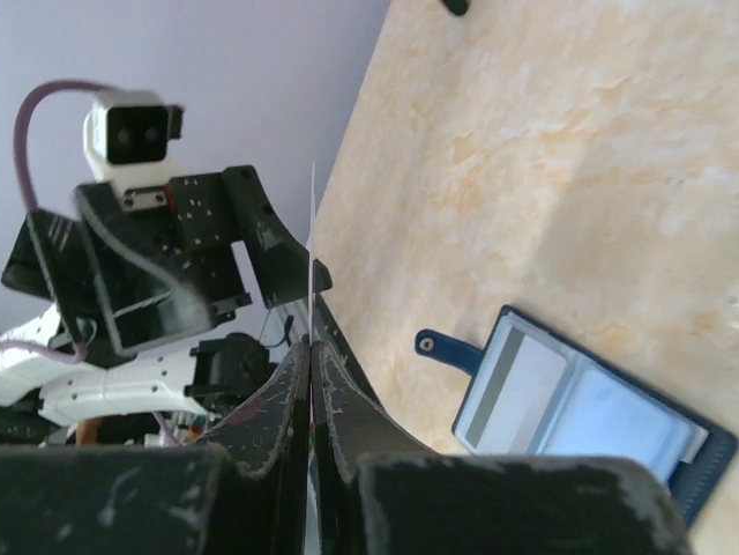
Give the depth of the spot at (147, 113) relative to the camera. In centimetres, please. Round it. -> 30 cm.
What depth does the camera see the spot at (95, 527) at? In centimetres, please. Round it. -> 3 cm.
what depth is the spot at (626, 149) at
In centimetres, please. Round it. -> 30 cm.
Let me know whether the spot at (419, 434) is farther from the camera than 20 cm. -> Yes.
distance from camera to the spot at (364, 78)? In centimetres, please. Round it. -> 77 cm.
